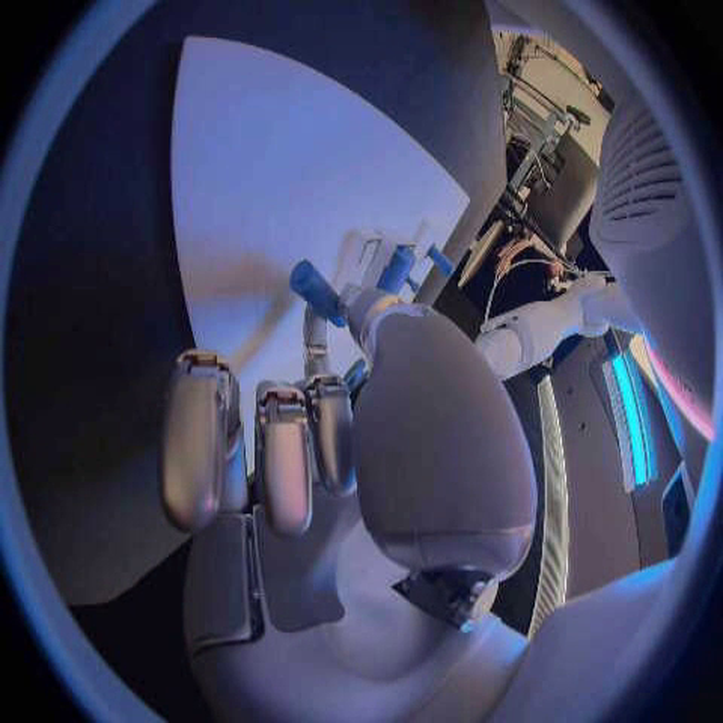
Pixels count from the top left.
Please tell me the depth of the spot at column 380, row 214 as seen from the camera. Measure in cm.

14.4 cm

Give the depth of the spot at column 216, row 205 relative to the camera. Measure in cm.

6.1 cm

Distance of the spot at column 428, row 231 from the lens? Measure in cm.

22.7 cm

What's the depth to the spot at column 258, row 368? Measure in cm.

15.2 cm

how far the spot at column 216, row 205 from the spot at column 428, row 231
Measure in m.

0.236 m

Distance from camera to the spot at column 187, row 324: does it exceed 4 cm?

Yes

